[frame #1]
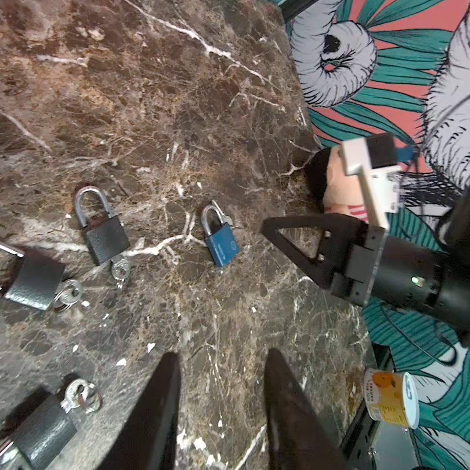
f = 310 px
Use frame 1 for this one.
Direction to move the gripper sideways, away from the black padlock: right.
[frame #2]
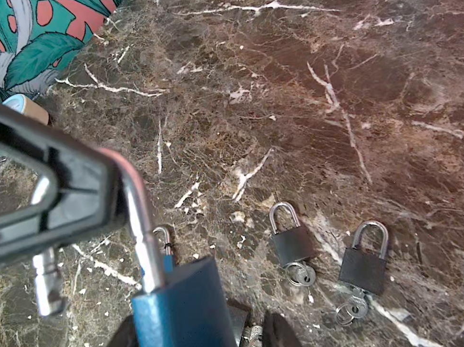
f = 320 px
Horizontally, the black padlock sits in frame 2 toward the right.
